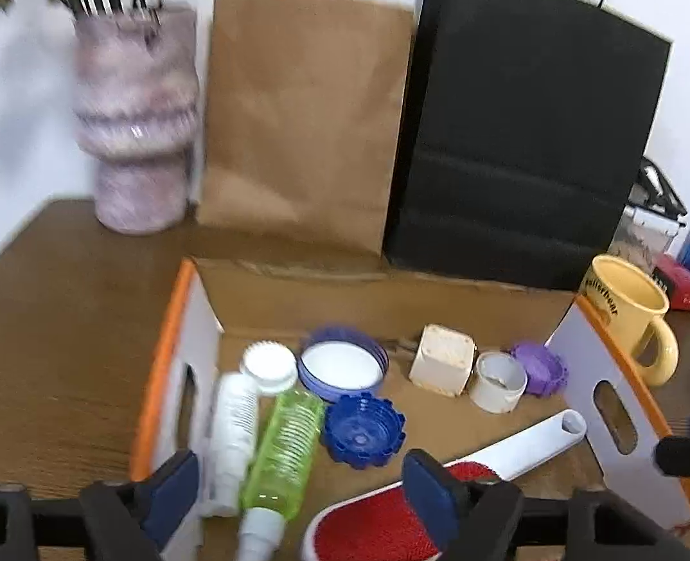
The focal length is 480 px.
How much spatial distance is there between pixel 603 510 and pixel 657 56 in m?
0.49

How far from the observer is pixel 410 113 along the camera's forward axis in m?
0.46

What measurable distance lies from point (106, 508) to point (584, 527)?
0.09 meters

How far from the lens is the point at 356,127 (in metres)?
0.47

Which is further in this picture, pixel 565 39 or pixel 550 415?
pixel 565 39

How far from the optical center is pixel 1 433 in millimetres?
255

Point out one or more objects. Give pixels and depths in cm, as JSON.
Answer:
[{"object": "wooden tabletop", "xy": [35, 349], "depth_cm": 32.5}]

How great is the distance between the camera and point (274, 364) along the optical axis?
334mm

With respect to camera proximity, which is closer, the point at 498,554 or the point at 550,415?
the point at 498,554

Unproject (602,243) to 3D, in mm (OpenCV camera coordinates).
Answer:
(297, -50, 498)

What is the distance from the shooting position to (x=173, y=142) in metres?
0.45

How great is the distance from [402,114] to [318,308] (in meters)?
0.23

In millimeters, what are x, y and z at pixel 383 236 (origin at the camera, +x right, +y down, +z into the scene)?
(42, -48, 518)

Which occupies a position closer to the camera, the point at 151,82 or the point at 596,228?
the point at 151,82

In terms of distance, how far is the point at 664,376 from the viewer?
374 millimetres

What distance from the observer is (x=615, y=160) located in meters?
0.44

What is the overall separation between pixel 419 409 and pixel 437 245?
21.2 centimetres

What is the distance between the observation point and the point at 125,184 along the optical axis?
457mm
